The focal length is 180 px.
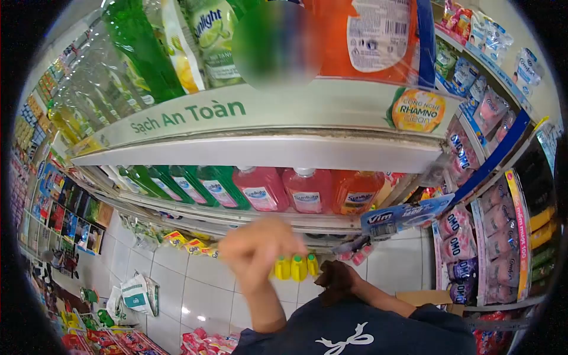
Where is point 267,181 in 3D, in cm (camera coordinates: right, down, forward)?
(-4.6, 0.6, 36.1)

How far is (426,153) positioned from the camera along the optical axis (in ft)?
0.51

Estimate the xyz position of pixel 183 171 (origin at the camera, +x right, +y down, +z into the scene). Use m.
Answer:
(-0.269, -0.017, 0.403)

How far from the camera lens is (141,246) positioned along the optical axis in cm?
120.9

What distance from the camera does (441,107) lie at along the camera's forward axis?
11.9 centimetres

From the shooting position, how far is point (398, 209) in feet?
0.82

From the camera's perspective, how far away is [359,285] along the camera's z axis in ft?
1.32

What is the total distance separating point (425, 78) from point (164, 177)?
1.910ft

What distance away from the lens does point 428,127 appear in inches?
5.64

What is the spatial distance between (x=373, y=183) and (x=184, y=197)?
1.811 feet

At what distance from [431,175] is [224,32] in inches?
10.29

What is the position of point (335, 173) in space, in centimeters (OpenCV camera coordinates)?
(9.0, -0.9, 35.9)

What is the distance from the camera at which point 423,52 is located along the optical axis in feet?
0.34

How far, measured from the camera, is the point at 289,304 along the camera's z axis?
112.3 centimetres

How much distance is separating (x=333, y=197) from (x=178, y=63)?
38.6cm

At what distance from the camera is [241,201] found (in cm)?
50.4
